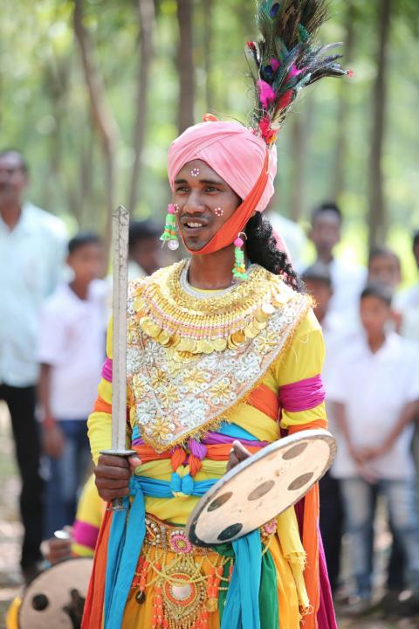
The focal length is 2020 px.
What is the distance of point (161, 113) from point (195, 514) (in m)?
44.8

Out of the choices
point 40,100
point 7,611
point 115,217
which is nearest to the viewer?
point 115,217

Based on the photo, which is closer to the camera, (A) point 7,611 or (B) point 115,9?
(A) point 7,611

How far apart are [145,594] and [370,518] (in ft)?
21.4

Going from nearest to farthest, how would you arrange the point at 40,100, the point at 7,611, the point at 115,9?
the point at 7,611 → the point at 115,9 → the point at 40,100

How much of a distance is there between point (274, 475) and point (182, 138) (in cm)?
133

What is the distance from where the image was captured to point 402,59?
3181 cm

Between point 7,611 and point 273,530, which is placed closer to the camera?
point 273,530

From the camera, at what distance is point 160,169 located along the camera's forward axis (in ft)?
158

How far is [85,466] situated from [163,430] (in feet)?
27.4

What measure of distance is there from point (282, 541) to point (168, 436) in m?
0.55

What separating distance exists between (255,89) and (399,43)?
1813cm

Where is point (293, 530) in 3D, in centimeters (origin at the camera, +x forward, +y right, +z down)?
(712, 30, 76)

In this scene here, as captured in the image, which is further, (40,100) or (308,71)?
(40,100)

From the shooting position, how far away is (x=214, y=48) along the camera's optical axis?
103ft

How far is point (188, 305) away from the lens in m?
7.30

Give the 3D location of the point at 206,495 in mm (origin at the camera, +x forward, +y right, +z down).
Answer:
(6154, -9, 552)

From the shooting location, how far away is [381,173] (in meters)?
22.9

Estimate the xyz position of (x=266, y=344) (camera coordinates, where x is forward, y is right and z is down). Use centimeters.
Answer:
(702, 20, 10)

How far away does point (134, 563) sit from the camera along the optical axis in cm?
707

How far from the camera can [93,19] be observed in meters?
22.6

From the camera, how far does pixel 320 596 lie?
24.0ft

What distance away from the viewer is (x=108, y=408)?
7.35m
